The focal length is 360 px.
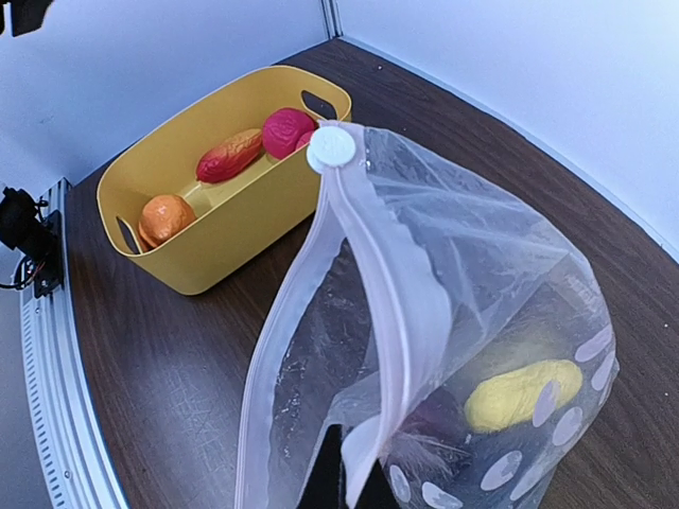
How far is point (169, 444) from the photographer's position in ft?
1.02

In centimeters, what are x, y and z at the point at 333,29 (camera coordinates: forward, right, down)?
(75.7, -2.7, -54.1)

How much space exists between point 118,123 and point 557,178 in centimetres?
83.0

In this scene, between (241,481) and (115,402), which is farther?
(115,402)

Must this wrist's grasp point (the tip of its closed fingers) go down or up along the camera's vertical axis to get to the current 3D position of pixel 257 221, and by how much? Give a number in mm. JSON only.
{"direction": "up", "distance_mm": 87}

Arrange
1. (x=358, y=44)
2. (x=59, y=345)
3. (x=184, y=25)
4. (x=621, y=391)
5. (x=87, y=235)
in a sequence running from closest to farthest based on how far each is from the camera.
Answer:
1. (x=621, y=391)
2. (x=59, y=345)
3. (x=87, y=235)
4. (x=184, y=25)
5. (x=358, y=44)

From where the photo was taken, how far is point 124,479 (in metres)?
0.29

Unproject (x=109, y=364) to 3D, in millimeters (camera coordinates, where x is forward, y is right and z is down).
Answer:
(371, -295, 141)

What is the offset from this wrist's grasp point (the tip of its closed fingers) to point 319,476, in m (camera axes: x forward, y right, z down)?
(-0.025, -0.007, -0.006)

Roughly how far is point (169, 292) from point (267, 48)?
23.66 inches

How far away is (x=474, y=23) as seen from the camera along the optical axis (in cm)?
45.6

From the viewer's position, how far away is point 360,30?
69.9cm

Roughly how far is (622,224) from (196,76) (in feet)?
2.71

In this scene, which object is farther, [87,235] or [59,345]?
[87,235]

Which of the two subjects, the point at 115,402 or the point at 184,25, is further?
the point at 184,25

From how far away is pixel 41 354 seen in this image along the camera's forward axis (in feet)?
1.27

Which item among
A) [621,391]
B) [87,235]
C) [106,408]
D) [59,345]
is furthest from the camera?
[87,235]

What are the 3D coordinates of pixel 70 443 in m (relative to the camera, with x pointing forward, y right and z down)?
(0.313, -0.342, 0.239)

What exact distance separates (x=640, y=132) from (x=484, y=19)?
0.28m

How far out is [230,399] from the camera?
0.34 metres

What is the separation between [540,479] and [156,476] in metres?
0.38

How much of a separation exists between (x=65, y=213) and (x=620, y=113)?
0.93 metres

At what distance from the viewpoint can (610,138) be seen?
372mm

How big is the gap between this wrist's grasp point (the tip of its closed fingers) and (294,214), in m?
0.34

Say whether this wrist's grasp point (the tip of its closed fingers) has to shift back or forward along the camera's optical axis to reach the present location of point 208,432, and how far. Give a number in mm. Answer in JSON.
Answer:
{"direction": "forward", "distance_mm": 225}

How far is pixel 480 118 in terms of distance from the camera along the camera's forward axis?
0.51 metres

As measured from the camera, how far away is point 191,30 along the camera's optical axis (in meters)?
0.60
